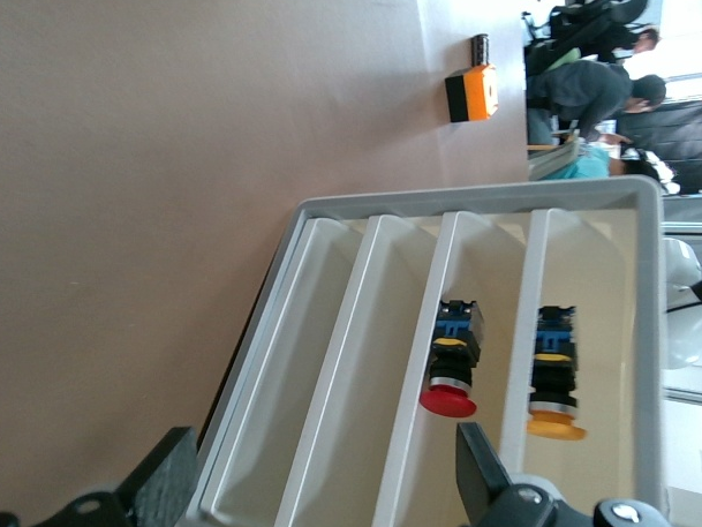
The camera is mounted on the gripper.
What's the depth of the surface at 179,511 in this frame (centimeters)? 13.7 centimeters
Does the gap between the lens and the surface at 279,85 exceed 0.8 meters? no
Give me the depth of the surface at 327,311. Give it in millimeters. 409 millimeters
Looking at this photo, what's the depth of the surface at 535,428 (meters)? 0.259 meters
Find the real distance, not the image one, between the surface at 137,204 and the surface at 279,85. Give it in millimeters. 179 millimeters
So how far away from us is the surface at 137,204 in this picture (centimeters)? 28.8 centimeters
